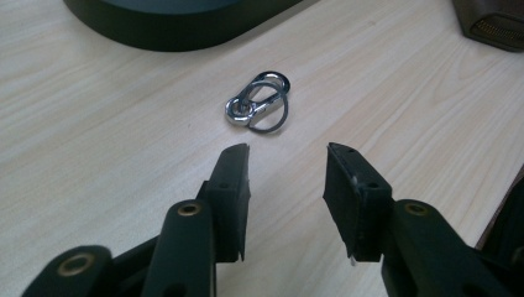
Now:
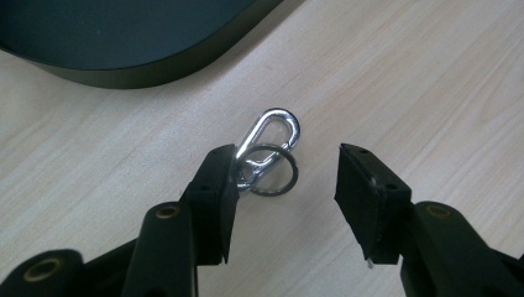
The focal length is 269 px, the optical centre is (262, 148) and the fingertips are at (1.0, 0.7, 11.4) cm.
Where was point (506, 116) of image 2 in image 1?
[452, 101]
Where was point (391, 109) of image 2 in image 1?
[361, 86]
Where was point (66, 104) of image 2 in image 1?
[108, 57]
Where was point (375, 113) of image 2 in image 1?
[348, 87]
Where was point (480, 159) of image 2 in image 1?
[435, 132]
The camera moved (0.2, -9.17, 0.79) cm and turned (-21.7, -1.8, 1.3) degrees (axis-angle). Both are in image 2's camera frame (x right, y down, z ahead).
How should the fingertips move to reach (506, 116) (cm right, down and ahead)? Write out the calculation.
In image 1: (452, 101)
Lens distortion: small
With the camera's turn undone = (452, 101) rotated by (21.7, 1.8, -1.3) degrees = (495, -26)
Parallax in y = -26 − 116 = -142 px
Pixels from centre = -26 − 148 = -174 px
Depth = (focal length × move down − pixels from centre × move ahead) / parallax = (269 × (-9.17) − (-174) × 0.79) / (-142) = (-2466.73 − (-137.46)) / (-142) = -2329.27 / (-142) = 16.4 cm
Right of the camera = (x − centre x) × depth / focal length = (506 − 262) × 16.4 / 269 = 14.9 cm
Down from the camera = (y − centre y) × depth / focal length = (116 − 148) × 16.4 / 269 = -2.0 cm
Offset = (right, down, depth) − fingertips = (14.9, -2.0, 16.4) − (1.0, 0.7, 11.4) = (13.9, -2.7, 5.0) cm
If I closed now, would that point be between the fingertips? no
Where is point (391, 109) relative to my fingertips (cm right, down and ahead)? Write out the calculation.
In image 1: (361, 86)
Lens distortion: small
With the camera's turn undone = (361, 86) rotated by (21.7, 1.8, -1.3) degrees = (388, -43)
Parallax in y = -43 − 109 = -152 px
Pixels from centre = -43 − 148 = -191 px
Depth = (focal length × move down − pixels from centre × move ahead) / parallax = (269 × (-9.17) − (-191) × 0.79) / (-152) = (-2466.73 − (-150.89)) / (-152) = -2315.84 / (-152) = 15.2 cm
Right of the camera = (x − centre x) × depth / focal length = (391 − 262) × 15.2 / 269 = 7.3 cm
Down from the camera = (y − centre y) × depth / focal length = (109 − 148) × 15.2 / 269 = -2.2 cm
Offset = (right, down, depth) − fingertips = (7.3, -2.2, 15.2) − (1.0, 0.7, 11.4) = (6.3, -2.9, 3.8) cm
If I closed now, would that point be between the fingertips? no
